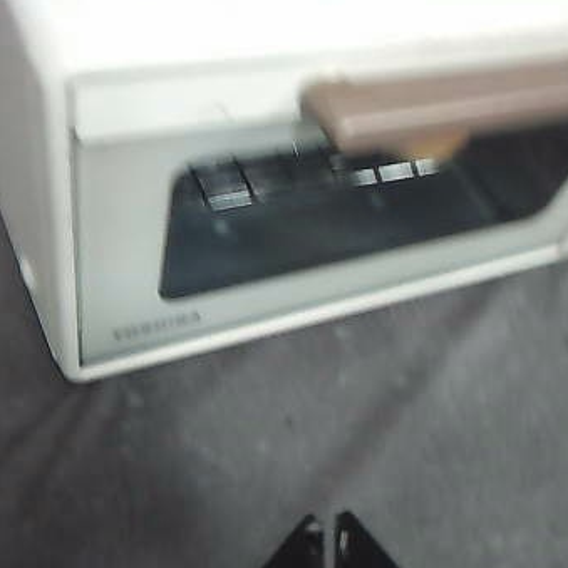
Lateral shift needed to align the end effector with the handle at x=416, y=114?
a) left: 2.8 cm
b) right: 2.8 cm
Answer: b
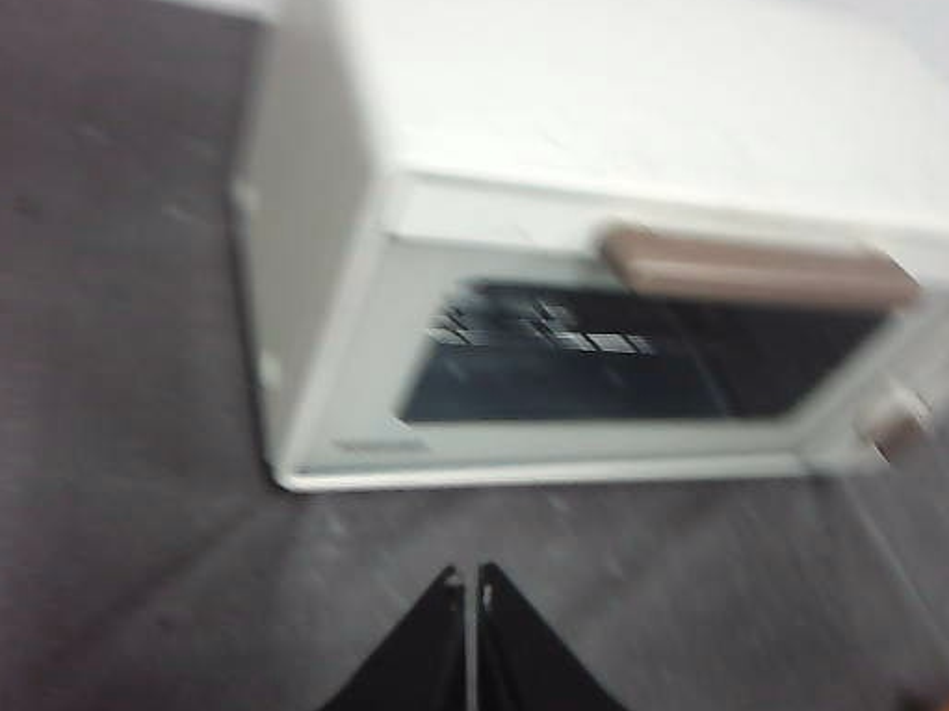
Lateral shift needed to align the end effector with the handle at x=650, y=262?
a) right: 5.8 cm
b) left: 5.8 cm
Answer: a
